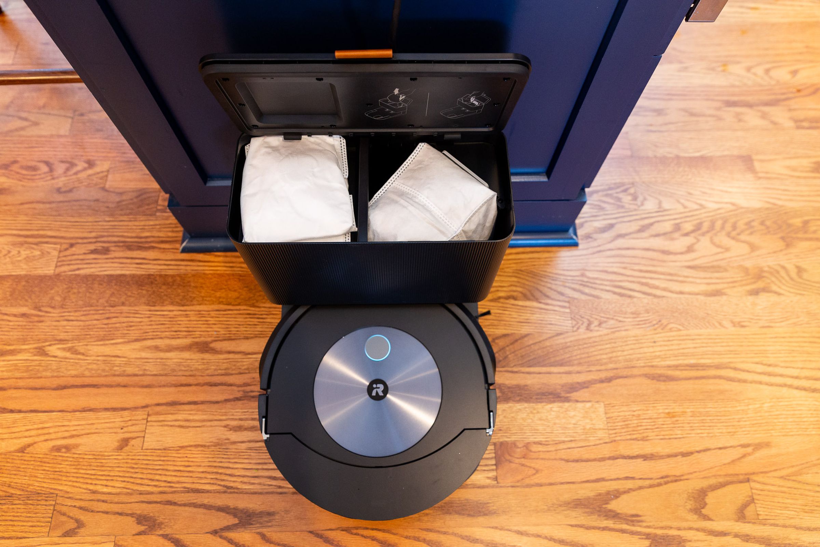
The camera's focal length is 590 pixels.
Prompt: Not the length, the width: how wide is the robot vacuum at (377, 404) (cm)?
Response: Close to 29.4 cm.

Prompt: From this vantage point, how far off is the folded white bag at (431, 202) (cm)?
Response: Roughly 67.6 cm.

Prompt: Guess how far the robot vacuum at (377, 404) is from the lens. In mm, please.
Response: The robot vacuum at (377, 404) sits about 728 mm away.

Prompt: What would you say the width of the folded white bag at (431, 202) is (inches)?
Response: The folded white bag at (431, 202): about 5.8 in.

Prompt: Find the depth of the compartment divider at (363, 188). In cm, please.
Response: It's 67.0 cm away.

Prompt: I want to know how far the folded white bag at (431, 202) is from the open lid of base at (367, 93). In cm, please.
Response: Approximately 14.1 cm.

